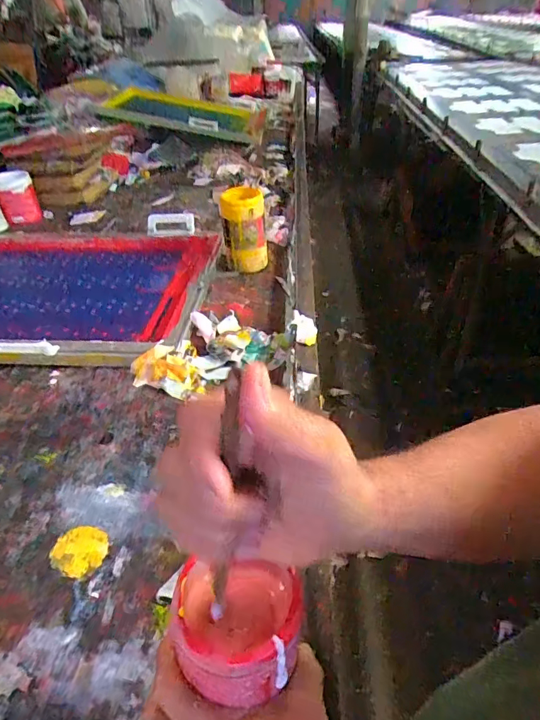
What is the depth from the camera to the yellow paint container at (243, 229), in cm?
100.1
